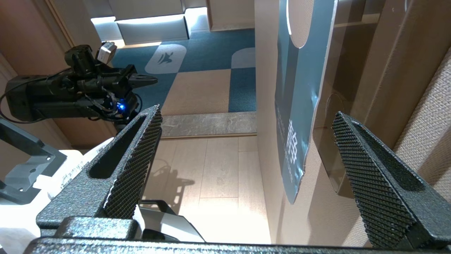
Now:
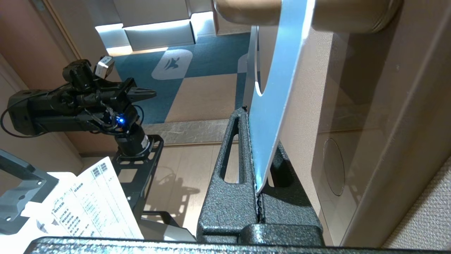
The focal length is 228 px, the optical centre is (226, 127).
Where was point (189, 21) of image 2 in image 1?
[182, 16]
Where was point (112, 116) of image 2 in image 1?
[114, 102]
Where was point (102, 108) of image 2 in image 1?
[103, 94]
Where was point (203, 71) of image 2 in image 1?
[197, 66]
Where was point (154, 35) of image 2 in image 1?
[147, 29]
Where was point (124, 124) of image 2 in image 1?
[124, 110]
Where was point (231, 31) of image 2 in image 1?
[225, 27]
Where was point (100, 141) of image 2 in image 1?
[90, 135]
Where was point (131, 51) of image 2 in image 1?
[123, 45]
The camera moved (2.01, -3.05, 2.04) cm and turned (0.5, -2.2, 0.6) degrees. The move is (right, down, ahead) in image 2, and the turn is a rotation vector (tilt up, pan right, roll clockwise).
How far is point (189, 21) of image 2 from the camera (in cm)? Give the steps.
Same point in image 1: (182, 16)
Lens distortion: small
Corrected for the turn = (182, 16) rotated by (-0.5, 2.2, -0.6) degrees = (190, 20)
Shift in x = 190 - 189 = 1 px, too small to triangulate
Depth ~ 295.5 cm
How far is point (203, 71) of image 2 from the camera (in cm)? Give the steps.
Same point in image 1: (197, 66)
Lens distortion: small
Corrected for the turn = (197, 66) rotated by (-0.5, 2.2, -0.6) degrees = (205, 69)
Shift in x = 205 - 203 = 2 px, too small to triangulate
Depth ~ 241.9 cm
